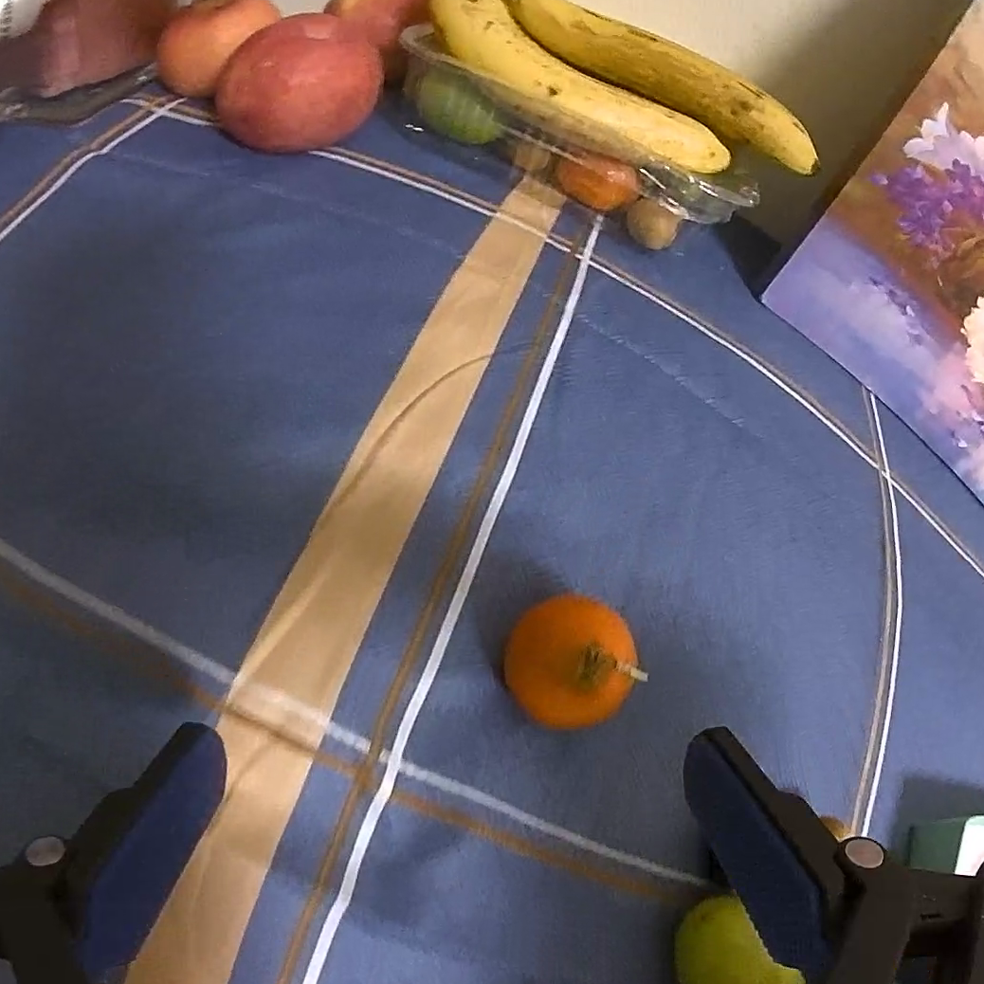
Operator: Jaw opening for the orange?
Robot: 35 millimetres
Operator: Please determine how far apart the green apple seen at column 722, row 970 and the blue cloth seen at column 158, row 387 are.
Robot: 238 millimetres
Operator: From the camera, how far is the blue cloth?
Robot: 157 millimetres
